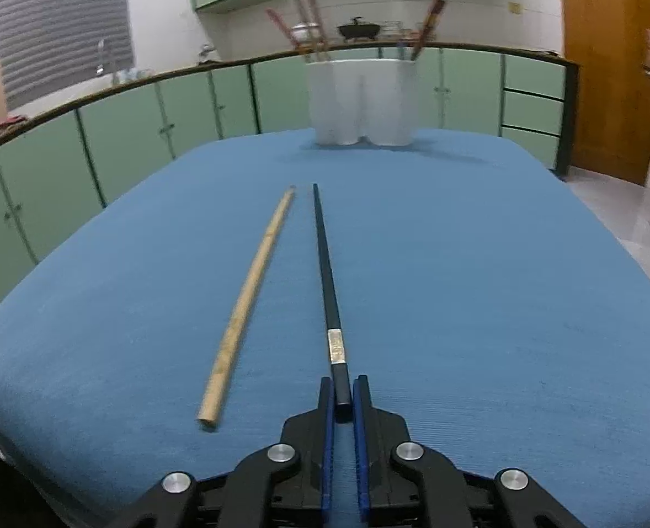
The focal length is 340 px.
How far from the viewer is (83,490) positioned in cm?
9.2

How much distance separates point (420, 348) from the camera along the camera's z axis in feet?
0.471

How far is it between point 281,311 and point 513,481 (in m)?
0.138

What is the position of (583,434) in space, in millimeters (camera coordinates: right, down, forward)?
(102, 64, 92)

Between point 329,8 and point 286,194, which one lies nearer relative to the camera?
point 286,194

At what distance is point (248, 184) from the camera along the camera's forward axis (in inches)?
14.06

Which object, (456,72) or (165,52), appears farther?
(165,52)

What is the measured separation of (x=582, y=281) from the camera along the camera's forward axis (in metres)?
0.169

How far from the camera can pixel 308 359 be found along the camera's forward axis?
0.146m

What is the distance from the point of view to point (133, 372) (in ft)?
0.484

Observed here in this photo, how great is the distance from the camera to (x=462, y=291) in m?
0.174

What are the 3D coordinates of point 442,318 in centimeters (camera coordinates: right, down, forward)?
(5.7, 2.6, 15.8)

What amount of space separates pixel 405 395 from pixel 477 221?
0.166 metres

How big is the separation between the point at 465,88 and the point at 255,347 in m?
2.090

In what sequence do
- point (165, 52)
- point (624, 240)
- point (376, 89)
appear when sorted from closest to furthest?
point (376, 89) < point (624, 240) < point (165, 52)

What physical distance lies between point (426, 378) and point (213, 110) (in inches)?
86.38

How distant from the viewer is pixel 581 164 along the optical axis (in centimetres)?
202.3

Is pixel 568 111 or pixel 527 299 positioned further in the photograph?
pixel 568 111

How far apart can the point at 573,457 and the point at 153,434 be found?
0.558 feet

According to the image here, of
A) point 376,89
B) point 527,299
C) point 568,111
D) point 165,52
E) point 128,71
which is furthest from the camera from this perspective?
point 165,52

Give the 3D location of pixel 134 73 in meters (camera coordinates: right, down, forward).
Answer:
(-1.296, -1.329, 1.778)

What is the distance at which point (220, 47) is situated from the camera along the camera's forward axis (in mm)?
2479

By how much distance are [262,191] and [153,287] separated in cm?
15.9
